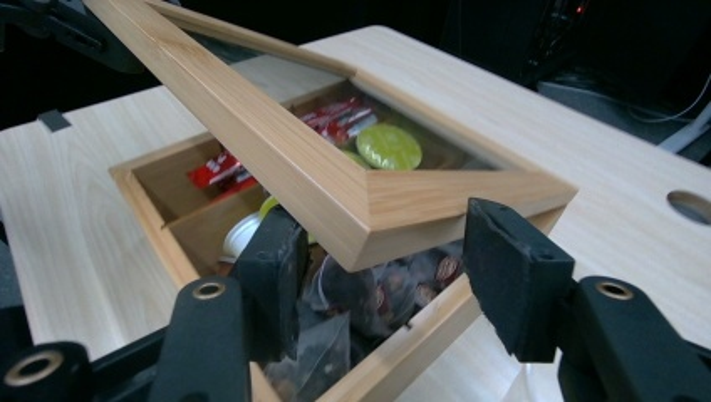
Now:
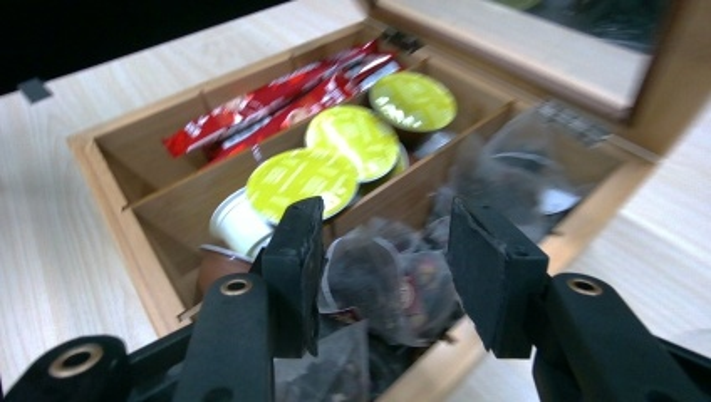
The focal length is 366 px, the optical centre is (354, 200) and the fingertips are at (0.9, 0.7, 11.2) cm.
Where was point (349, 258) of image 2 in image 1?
[337, 269]
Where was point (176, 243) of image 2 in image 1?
[197, 256]
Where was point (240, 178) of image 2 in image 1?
[249, 207]
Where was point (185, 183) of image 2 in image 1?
[209, 209]
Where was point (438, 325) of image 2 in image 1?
[401, 319]
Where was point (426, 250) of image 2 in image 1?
[395, 266]
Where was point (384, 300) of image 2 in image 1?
[363, 301]
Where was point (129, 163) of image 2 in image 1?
[156, 190]
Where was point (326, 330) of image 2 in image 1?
[316, 320]
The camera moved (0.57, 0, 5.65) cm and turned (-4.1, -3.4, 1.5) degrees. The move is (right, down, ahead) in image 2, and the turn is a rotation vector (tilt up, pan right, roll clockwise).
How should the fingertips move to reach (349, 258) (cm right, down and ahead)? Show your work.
In image 1: (337, 269)
Lens distortion: small, but there's too little parallax to triangulate reliably
Depth by eye ≈ 14.8 cm
Right of the camera = (x − centre x) × depth / focal length = (349 − 354) × 14.8 / 366 = -0.2 cm
Down from the camera = (y − centre y) × depth / focal length = (258 − 200) × 14.8 / 366 = 2.3 cm
From the fingertips = (right, down, depth) − fingertips = (-0.2, 2.3, 14.8) − (0.9, 0.7, 11.2) = (-1.1, 1.6, 3.6) cm
Would closing now pinch that exact spot? no
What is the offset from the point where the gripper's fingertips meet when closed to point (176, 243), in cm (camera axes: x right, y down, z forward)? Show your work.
In image 1: (197, 256)
Lens distortion: small
Without the rotation = (197, 256) rotated by (4.1, 3.4, -1.5) degrees = (224, 232)
Disparity in x = 224 − 176 = 48 px
Pixels from centre = 224 − 354 = -130 px
Depth = (focal length × move right − pixels from centre × move ahead) / disparity = (366 × 0.57 − (-130) × 5.65) / 48 = (208.62 − (-734.5)) / 48 = 943.12 / 48 = 19.6 cm
Right of the camera = (x − centre x) × depth / focal length = (176 − 354) × 19.6 / 366 = -9.5 cm
Down from the camera = (y − centre y) × depth / focal length = (243 − 200) × 19.6 / 366 = 2.3 cm
From the fingertips = (right, down, depth) − fingertips = (-9.5, 2.3, 19.6) − (0.9, 0.7, 11.2) = (-10.4, 1.6, 8.4) cm
Would closing now pinch that exact spot? no
